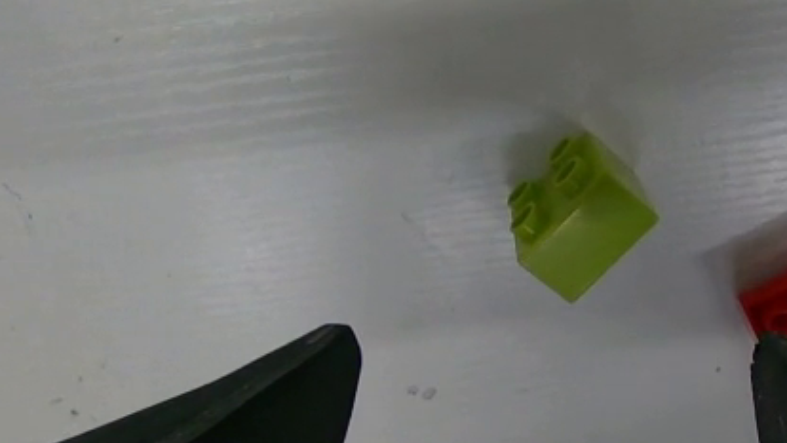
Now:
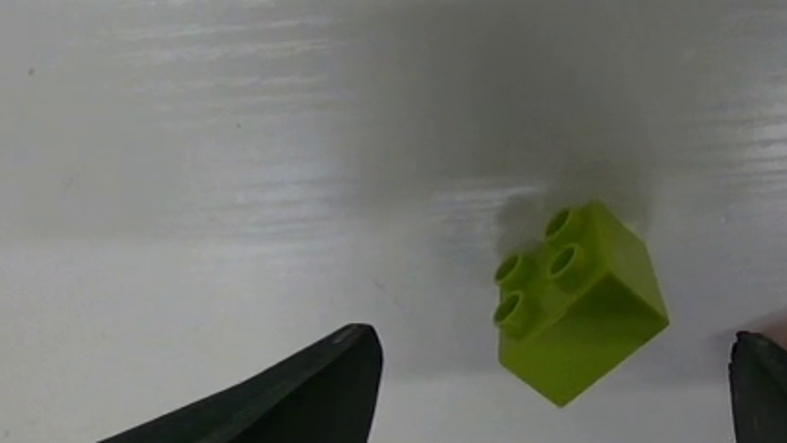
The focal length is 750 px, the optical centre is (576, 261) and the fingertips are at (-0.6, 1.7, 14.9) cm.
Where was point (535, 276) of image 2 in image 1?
[542, 194]
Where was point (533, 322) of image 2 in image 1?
[543, 228]
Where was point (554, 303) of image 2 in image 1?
[560, 211]
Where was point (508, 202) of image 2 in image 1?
[514, 140]
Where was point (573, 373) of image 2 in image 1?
[581, 267]
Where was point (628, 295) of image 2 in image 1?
[623, 193]
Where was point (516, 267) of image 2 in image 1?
[525, 190]
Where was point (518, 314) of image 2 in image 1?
[530, 221]
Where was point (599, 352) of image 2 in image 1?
[603, 246]
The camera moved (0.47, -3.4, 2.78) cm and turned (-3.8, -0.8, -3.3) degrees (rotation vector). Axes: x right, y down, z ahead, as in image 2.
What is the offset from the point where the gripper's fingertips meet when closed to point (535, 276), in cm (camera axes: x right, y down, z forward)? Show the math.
In image 1: (542, 194)
Lens distortion: small
Corrected for the turn = (542, 194) rotated by (3.8, 0.8, 3.3) degrees = (558, 142)
Shift in y = 142 - 276 = -134 px
Pixels from centre = 142 - 261 = -119 px
Depth = (focal length * move down - pixels from centre * move ahead) / shift = (750 * (-3.4) - (-119) * 2.78) / (-134) = (-2550 - (-330.82)) / (-134) = -2219.18 / (-134) = 16.6 cm
Right of the camera = (x - centre x) * depth / focal length = (535 - 576) * 16.6 / 750 = -0.9 cm
Down from the camera = (y - centre y) * depth / focal length = (276 - 261) * 16.6 / 750 = 0.3 cm
From the fingertips = (right, down, depth) - fingertips = (-0.9, 0.3, 16.6) - (-0.6, 1.7, 14.9) = (-0.3, -1.4, 1.7) cm
Between the fingers? no
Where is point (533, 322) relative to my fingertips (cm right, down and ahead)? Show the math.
In image 1: (543, 228)
Lens distortion: small
Corrected for the turn = (543, 228) rotated by (3.8, 0.8, 3.3) degrees = (557, 176)
Shift in y = 176 - 322 = -146 px
Pixels from centre = 176 - 261 = -85 px
Depth = (focal length * move down - pixels from centre * move ahead) / shift = (750 * (-3.4) - (-85) * 2.78) / (-146) = (-2550 - (-236.3)) / (-146) = -2313.7 / (-146) = 15.8 cm
Right of the camera = (x - centre x) * depth / focal length = (533 - 576) * 15.8 / 750 = -0.9 cm
Down from the camera = (y - centre y) * depth / focal length = (322 - 261) * 15.8 / 750 = 1.3 cm
From the fingertips = (right, down, depth) - fingertips = (-0.9, 1.3, 15.8) - (-0.6, 1.7, 14.9) = (-0.3, -0.4, 0.9) cm
Between the fingers? maybe
